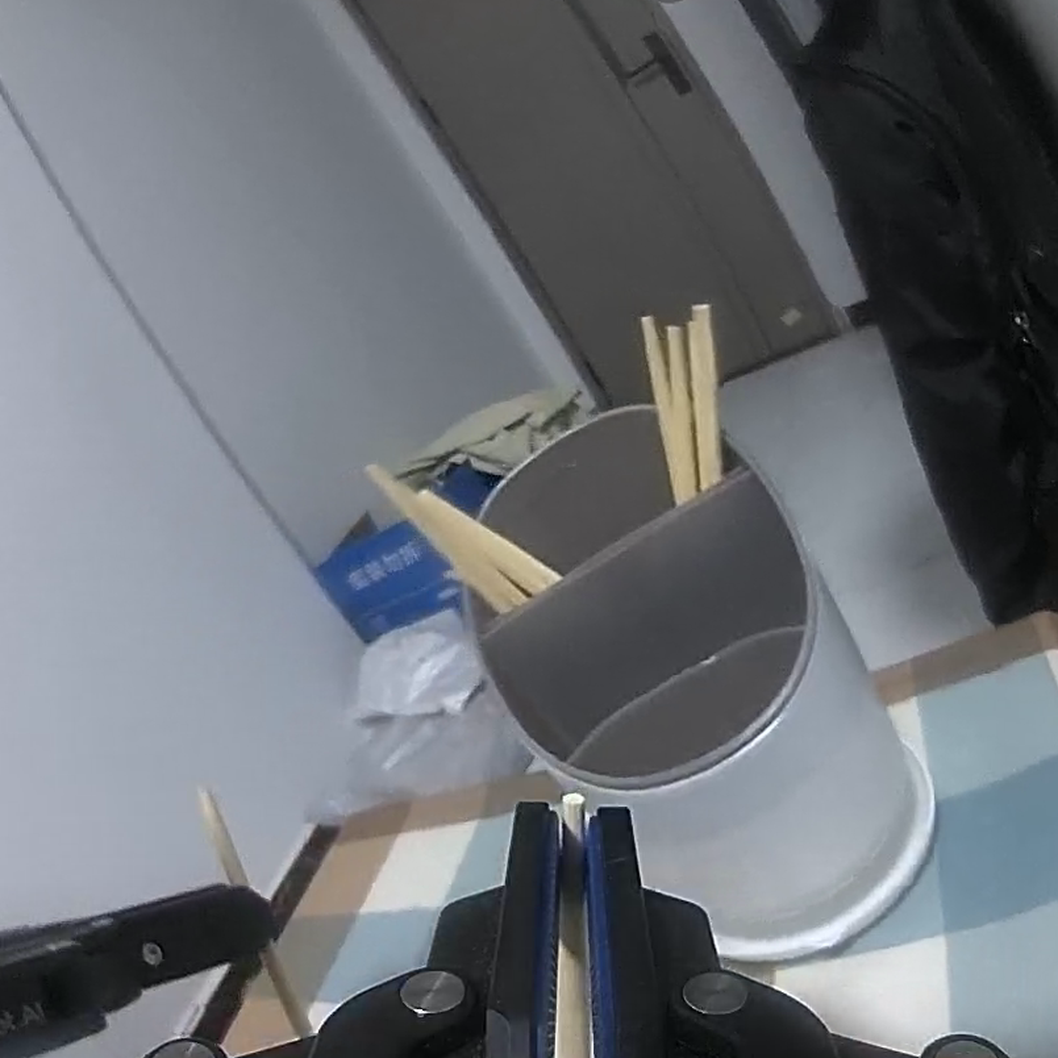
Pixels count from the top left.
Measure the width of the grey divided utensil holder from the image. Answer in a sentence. The real width of the grey divided utensil holder is roughly 9.7 centimetres.
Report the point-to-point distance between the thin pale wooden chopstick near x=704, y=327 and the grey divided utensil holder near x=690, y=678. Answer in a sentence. The vector from the thin pale wooden chopstick near x=704, y=327 to the grey divided utensil holder near x=690, y=678 has a length of 11.1 centimetres.
